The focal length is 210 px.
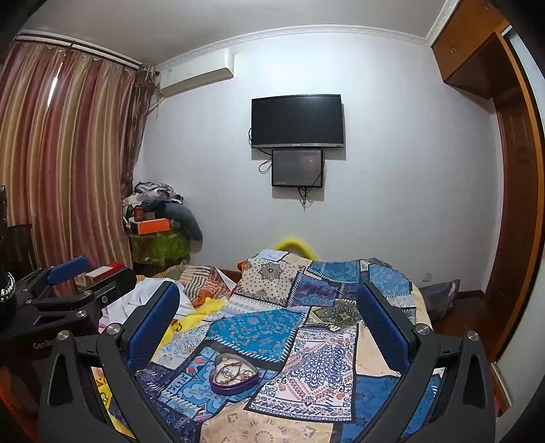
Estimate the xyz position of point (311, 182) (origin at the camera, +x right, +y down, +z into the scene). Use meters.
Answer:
(0.341, -0.322, 1.526)

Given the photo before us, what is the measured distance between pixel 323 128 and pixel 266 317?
54.03 inches

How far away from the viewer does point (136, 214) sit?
160.3 centimetres

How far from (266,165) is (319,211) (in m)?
0.568

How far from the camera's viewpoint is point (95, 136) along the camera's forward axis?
4.305ft

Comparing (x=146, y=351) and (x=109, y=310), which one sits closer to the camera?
(x=146, y=351)

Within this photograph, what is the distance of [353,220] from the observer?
1554mm

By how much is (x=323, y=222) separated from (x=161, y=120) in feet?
6.492

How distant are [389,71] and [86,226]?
2929 millimetres

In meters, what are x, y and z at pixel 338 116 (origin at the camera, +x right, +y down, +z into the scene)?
(0.551, -0.830, 1.376)

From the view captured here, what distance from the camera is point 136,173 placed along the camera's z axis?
1992 mm

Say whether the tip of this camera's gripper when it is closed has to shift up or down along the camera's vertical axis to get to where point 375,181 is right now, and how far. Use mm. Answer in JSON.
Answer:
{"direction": "up", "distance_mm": 380}

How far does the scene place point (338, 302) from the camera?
669 mm

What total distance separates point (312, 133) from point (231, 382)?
1.571 metres

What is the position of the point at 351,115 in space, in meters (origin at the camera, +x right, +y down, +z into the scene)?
(0.680, -0.866, 1.398)

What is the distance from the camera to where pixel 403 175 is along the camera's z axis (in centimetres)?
136.3

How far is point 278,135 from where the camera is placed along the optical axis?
1534mm

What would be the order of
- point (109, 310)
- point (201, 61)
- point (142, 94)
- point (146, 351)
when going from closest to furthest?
1. point (146, 351)
2. point (109, 310)
3. point (201, 61)
4. point (142, 94)

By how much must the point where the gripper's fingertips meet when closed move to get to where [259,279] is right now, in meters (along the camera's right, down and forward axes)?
(-0.025, 0.187, 0.726)

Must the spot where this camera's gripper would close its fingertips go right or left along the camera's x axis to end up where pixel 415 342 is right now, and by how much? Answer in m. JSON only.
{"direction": "right", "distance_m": 0.057}

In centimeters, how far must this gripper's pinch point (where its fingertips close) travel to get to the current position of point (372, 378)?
37.0

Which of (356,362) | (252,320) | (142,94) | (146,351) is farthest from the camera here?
(142,94)

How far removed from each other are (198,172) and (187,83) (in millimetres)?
970

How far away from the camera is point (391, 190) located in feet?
4.649

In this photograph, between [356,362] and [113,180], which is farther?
[113,180]

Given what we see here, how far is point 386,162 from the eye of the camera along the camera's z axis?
1387mm
